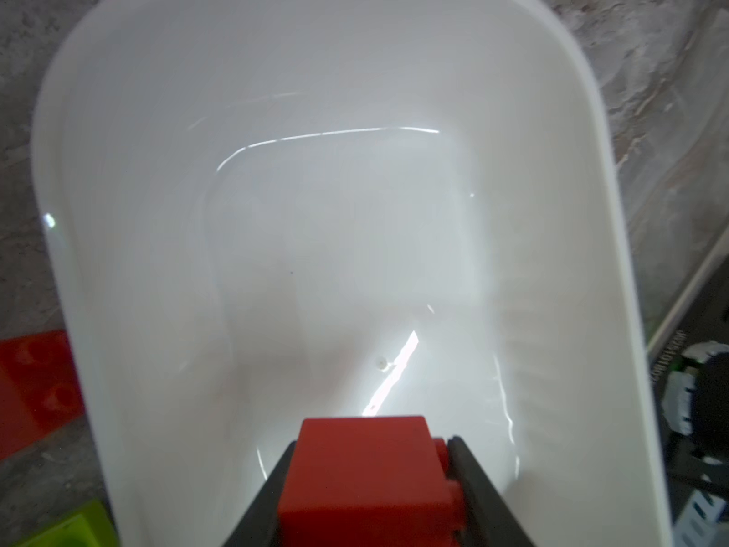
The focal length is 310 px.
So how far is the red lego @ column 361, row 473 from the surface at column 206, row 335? 0.088 m.
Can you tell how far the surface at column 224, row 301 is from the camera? 0.135 m.
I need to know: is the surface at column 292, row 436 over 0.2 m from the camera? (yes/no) No.
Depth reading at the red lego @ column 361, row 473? 0.075 m.
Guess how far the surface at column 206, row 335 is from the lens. 0.129 m.
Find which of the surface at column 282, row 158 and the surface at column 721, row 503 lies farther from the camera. The surface at column 721, row 503.
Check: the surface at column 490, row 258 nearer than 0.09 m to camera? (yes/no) No.
